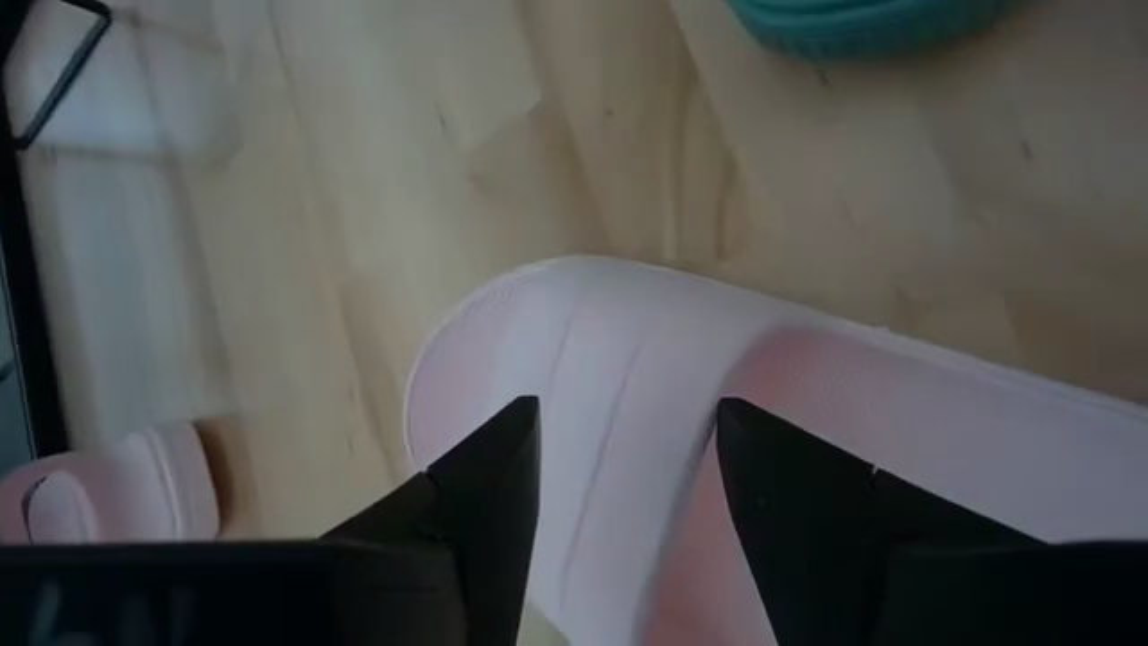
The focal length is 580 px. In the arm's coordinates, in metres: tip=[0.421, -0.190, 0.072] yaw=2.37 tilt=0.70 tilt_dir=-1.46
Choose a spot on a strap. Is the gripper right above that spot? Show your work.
Strap: pixel (619, 467)
Going straight down, the gripper lands at: (679, 420)
Error right in the picture ≈ -0.016 m
Error up in the picture ≈ -0.011 m
Picture right, in the arm's axes = (cos(yaw), sin(yaw)) = (cos(2.37), sin(2.37)) = (-0.717, 0.697)
Picture up, in the arm's axes = (-sin(yaw), cos(yaw)) = (-0.697, -0.717)
Move = error right · picture right + error up · picture up = -0.016 · (-0.717, 0.697) + (-0.011) · (-0.697, -0.717) = (0.019, -0.003) m
Target = tip + move = (0.421, -0.190) + (0.019, -0.003) = (0.440, -0.193) m
Distance to move = √(0.019² + (-0.003)²) = 0.019 m
Lined up (within 0.02 m)? 0.019 < 0.02, so yes
